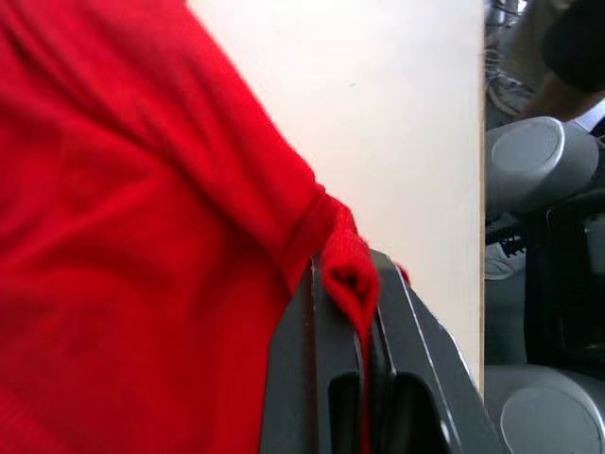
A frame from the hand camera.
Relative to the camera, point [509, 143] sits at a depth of 34 centimetres.
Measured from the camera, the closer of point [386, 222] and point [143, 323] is point [143, 323].
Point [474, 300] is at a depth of 14 centimetres.
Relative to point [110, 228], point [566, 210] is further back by 17 centimetres.
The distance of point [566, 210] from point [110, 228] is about 32 centimetres.
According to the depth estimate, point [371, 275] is 7 centimetres from the camera.
